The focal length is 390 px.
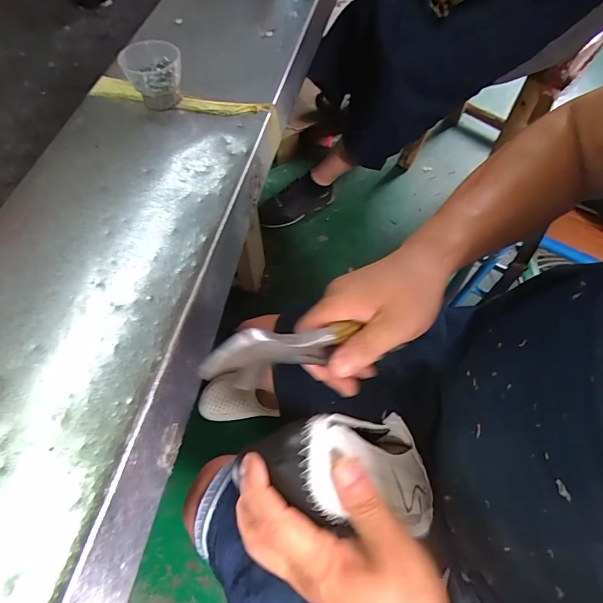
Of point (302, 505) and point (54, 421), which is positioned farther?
point (54, 421)

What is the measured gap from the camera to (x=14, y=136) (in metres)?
0.495

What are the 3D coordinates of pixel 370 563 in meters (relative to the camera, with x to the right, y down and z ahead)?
(0.039, 0.147, 0.220)

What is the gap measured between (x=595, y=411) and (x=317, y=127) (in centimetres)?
128.7

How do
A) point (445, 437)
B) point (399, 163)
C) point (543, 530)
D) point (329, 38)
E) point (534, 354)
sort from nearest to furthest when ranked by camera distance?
point (543, 530) < point (534, 354) < point (445, 437) < point (329, 38) < point (399, 163)

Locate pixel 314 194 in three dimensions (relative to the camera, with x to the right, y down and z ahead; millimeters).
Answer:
(39, -332, 1220)

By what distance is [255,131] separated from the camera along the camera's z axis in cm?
43.7

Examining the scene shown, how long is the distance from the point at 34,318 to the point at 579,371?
1.374ft

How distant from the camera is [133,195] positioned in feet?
1.312

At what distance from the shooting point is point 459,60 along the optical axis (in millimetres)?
853

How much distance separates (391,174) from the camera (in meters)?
1.335

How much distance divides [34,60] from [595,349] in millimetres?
766

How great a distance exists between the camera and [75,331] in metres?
0.334

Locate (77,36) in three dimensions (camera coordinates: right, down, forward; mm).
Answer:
(-336, -397, 590)

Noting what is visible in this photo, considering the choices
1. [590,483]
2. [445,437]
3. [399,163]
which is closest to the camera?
[590,483]

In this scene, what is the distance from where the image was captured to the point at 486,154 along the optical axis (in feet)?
4.663

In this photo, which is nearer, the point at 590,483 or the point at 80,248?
the point at 590,483

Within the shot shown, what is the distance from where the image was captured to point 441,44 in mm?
857

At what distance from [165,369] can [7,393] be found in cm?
12.3

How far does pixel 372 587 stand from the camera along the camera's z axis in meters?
0.215

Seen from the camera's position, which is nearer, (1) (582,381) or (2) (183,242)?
(1) (582,381)

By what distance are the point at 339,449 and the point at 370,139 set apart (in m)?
0.913

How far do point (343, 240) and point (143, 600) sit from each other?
1.014 metres
